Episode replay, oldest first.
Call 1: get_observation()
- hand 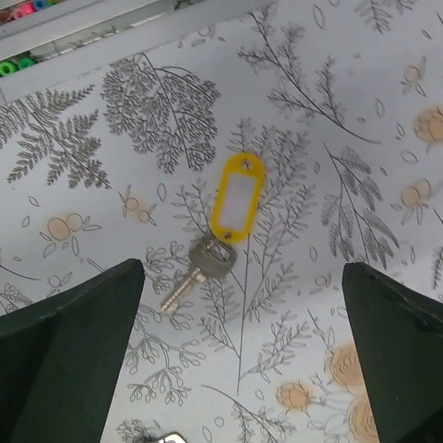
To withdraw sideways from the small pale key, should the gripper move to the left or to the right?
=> right
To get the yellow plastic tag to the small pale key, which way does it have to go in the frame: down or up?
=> down
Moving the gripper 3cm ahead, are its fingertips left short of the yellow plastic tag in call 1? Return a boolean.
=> true
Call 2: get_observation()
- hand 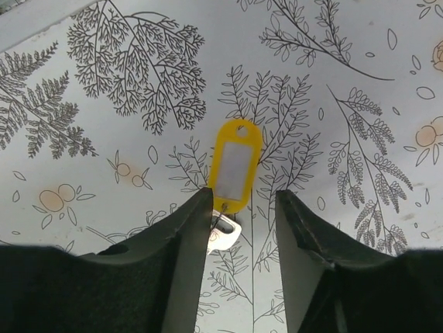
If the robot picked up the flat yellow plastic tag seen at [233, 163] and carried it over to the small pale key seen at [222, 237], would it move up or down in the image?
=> down
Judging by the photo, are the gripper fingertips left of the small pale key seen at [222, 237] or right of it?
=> right
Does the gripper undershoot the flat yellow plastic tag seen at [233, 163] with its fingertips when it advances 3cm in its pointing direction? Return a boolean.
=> false
